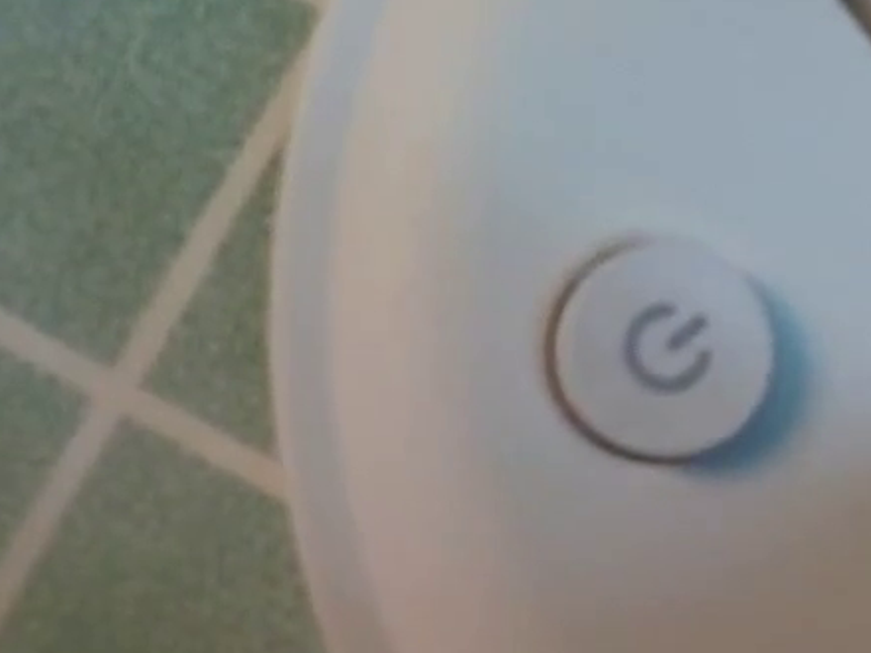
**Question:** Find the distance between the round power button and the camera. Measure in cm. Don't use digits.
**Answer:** twelve centimetres

